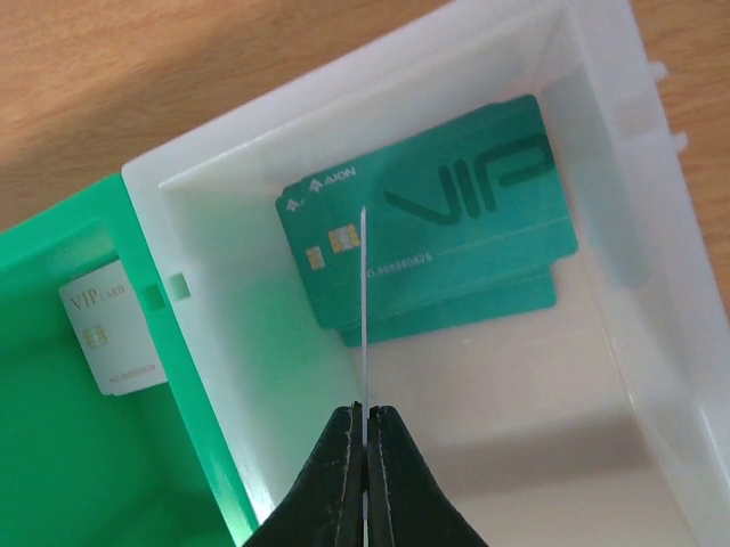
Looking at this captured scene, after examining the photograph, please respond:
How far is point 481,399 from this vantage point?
0.591ft

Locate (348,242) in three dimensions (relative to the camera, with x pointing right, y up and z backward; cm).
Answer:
(-0.5, 1.0, -16.5)

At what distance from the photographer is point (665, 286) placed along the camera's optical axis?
0.288ft

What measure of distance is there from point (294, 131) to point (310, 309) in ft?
0.271

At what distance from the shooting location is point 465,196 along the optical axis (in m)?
0.152

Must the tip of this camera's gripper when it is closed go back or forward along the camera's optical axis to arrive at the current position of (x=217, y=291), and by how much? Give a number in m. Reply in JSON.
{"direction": "forward", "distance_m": 0.027}

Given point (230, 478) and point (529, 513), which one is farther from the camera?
point (529, 513)

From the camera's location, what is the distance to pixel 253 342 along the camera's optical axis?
5.15 inches

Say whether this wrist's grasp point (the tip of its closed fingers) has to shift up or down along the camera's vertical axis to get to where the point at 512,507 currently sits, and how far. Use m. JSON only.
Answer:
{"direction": "down", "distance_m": 0.064}

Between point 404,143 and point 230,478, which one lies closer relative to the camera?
point 230,478

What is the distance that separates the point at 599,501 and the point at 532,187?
127 mm

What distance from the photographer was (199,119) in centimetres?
19.6

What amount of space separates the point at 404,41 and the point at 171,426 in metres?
0.206

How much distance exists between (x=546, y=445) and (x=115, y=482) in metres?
0.191

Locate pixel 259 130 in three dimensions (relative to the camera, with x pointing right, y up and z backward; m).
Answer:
(-0.024, 0.033, -0.105)

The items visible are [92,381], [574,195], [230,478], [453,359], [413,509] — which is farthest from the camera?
[92,381]

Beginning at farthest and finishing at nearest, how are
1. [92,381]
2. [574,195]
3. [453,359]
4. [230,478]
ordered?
1. [92,381]
2. [453,359]
3. [574,195]
4. [230,478]

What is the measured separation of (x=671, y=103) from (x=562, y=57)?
3.09 inches

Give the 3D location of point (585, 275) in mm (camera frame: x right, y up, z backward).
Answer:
(81, -2, -162)

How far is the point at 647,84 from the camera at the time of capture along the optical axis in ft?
0.272

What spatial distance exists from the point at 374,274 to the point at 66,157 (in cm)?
17.0

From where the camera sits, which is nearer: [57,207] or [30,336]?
[57,207]

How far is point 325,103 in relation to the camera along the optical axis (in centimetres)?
10.0

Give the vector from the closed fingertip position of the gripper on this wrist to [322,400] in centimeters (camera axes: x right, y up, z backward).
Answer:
(-1.5, -1.2, -6.4)

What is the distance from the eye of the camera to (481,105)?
0.143 m

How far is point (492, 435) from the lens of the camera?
0.181 metres

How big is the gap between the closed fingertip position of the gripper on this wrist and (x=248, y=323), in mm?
53
